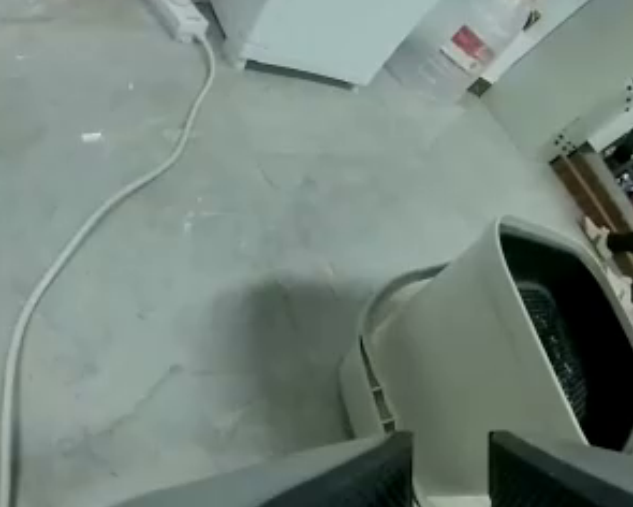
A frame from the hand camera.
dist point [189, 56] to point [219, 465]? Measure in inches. 21.2 inches
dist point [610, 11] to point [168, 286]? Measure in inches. 73.6 inches
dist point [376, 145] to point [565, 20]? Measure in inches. 55.1 inches
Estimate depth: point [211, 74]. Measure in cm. 49.1 centimetres
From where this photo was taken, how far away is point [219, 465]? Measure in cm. 24.5 centimetres
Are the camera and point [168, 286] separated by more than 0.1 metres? yep
